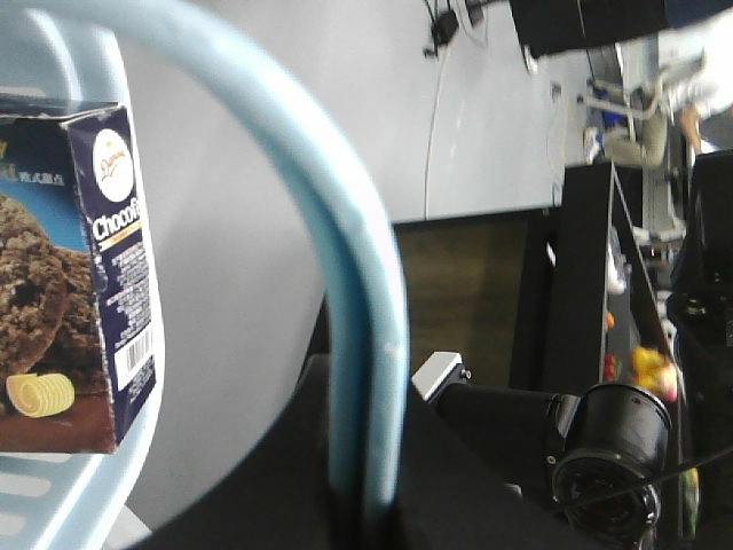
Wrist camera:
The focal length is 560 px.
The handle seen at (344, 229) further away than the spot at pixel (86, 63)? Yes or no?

No

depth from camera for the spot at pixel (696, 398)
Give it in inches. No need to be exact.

13

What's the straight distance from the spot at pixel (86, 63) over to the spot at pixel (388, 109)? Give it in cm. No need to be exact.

188

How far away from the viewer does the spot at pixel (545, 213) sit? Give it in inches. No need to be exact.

59

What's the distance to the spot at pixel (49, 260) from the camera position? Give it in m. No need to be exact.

0.19

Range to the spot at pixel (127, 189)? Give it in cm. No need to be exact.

21

